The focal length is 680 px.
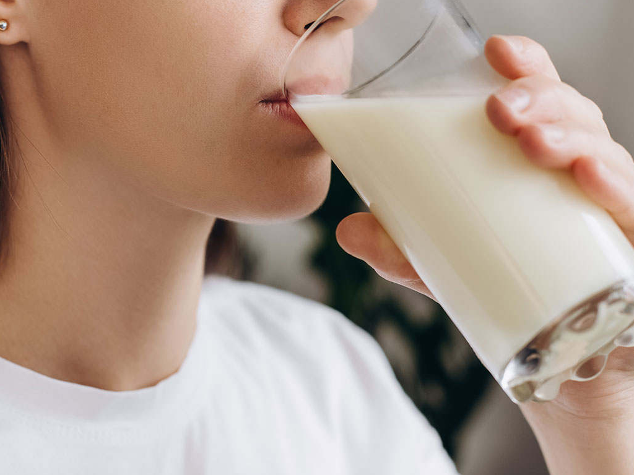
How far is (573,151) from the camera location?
0.56 m

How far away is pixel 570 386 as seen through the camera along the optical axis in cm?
87

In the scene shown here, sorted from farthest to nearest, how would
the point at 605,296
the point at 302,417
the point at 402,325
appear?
the point at 402,325 → the point at 302,417 → the point at 605,296

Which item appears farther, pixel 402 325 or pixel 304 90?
pixel 402 325

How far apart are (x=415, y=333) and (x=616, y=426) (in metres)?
1.34

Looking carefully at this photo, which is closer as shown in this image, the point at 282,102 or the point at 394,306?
the point at 282,102

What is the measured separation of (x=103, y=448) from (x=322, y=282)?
53.4 inches

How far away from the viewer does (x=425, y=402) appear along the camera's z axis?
86.9 inches

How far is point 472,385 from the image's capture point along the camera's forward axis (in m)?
2.20

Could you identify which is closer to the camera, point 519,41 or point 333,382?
point 519,41

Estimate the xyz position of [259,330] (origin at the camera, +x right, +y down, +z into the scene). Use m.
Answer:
(-0.10, 0.17, 1.24)

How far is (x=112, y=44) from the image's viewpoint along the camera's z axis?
71 centimetres

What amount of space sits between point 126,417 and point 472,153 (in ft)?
1.95

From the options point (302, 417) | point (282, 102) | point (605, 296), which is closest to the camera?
point (605, 296)

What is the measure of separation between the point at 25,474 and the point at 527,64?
2.35 feet

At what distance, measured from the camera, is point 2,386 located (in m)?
0.82

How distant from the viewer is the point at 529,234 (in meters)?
0.54

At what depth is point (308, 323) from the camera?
1288 mm

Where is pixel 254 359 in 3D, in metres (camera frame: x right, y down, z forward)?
(-0.11, 0.21, 1.15)

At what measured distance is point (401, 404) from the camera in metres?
1.21

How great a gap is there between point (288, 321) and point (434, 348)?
1.03 meters

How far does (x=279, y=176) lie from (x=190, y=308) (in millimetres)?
368

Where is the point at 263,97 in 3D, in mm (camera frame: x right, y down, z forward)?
(-55, -144, 698)
